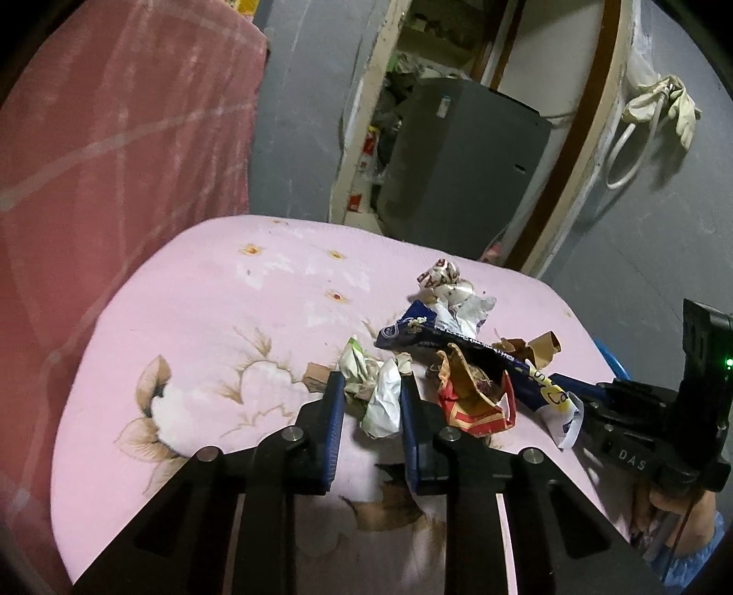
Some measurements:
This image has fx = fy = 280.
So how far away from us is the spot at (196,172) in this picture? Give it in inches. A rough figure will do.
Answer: 10 inches
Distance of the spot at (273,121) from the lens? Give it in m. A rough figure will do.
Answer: 0.47 metres
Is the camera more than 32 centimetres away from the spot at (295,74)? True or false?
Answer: true
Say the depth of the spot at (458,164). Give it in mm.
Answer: 935 millimetres
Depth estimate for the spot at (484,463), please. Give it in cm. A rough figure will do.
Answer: 6 centimetres
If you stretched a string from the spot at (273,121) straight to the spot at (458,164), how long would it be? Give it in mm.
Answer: 732 millimetres
